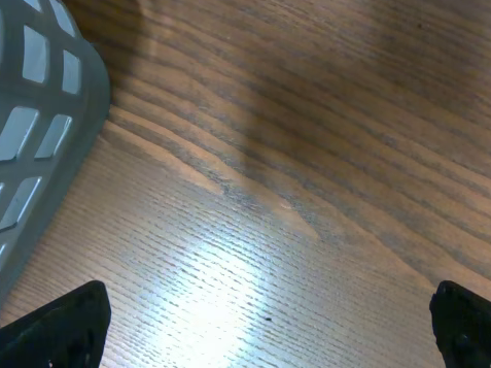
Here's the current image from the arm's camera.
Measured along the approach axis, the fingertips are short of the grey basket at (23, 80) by 5.2 centimetres.
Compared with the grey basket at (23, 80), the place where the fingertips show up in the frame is lower.
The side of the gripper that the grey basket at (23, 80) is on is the left.
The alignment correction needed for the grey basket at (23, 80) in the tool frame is 8.8 centimetres to the left and 5.3 centimetres up.
